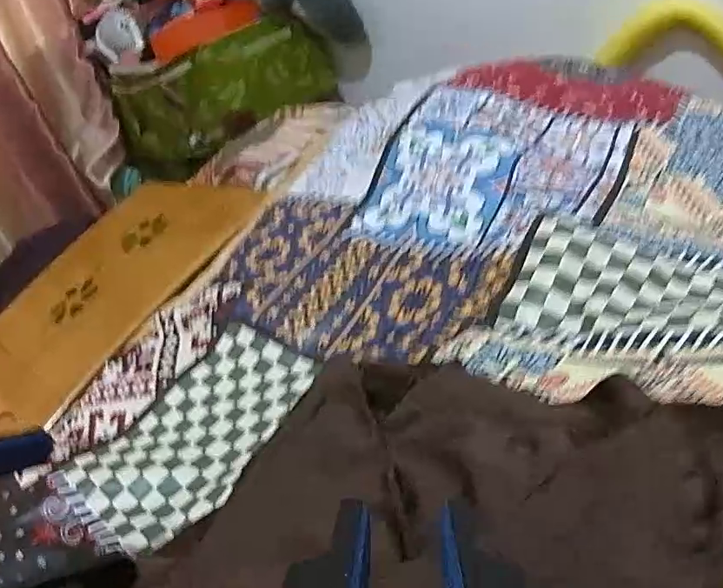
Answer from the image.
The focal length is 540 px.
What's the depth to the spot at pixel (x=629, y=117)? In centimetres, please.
44.7 centimetres
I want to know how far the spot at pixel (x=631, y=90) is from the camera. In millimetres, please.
475 millimetres
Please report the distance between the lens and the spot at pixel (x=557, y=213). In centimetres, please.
37.6 centimetres
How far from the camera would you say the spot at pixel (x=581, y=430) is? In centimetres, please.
21.3 centimetres
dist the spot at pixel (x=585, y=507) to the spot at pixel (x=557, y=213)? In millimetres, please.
260 millimetres
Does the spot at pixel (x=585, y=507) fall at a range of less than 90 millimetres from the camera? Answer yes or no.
no
